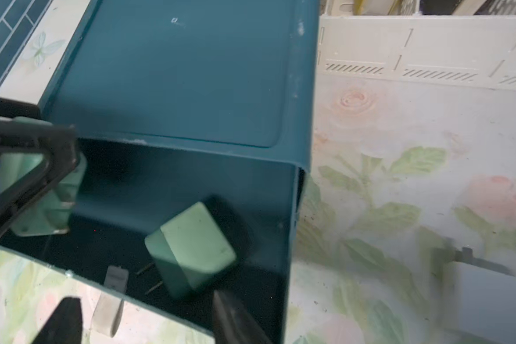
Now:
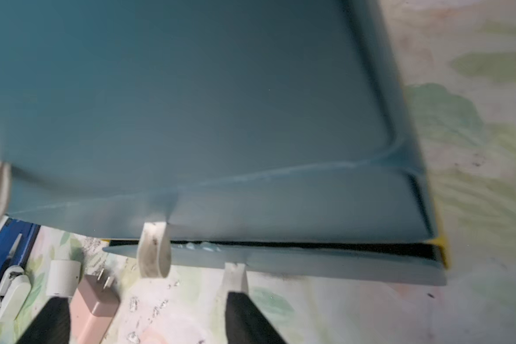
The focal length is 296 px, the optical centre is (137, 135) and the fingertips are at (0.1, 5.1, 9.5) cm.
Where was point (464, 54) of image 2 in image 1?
[325, 165]
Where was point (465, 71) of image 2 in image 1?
[322, 174]
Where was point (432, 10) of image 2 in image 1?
[320, 136]
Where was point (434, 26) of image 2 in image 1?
[318, 145]
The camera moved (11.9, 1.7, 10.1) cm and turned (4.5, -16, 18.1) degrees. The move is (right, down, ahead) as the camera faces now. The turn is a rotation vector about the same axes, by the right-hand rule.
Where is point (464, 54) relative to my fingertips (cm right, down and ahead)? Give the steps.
In image 1: (325, 165)
Lens distortion: small, but non-square pixels can throw off triangulation
Estimated depth ≈ 17.3 cm
Right of the camera ≈ 19.2 cm
Down from the camera ≈ -4.5 cm
From the fingertips = (right, down, depth) − fingertips = (19.2, -4.5, 17.3) − (0.1, 5.1, 9.5) = (19.1, -9.6, 7.8) cm
Between the fingers? no
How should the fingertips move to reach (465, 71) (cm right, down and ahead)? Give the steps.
In image 1: (322, 174)
Lens distortion: small, but non-square pixels can throw off triangulation
Estimated depth ≈ 16.9 cm
Right of the camera ≈ 18.8 cm
Down from the camera ≈ -3.4 cm
From the fingertips = (right, down, depth) − fingertips = (18.8, -3.4, 16.9) − (0.1, 5.1, 9.5) = (18.7, -8.5, 7.4) cm
Between the fingers? no
